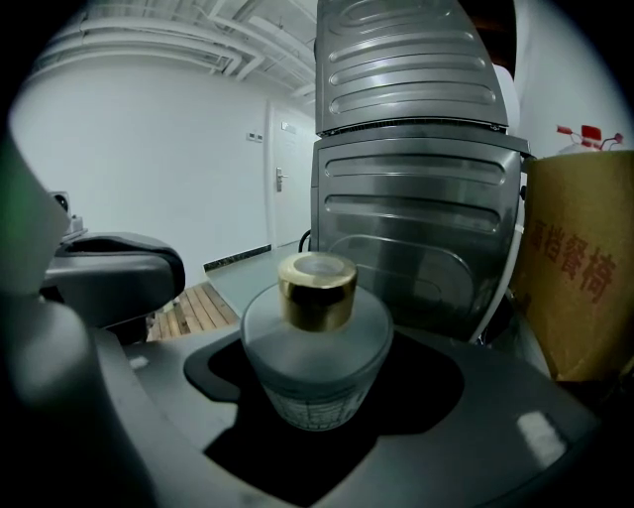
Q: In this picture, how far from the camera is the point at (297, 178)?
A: ~209.2 cm
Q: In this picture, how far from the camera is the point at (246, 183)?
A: ~153.6 cm
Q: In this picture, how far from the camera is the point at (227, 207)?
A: ~145.2 cm
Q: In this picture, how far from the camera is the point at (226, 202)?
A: ~142.8 cm
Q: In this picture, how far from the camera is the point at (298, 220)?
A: ~231.5 cm
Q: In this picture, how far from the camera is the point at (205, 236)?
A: ~133.8 cm
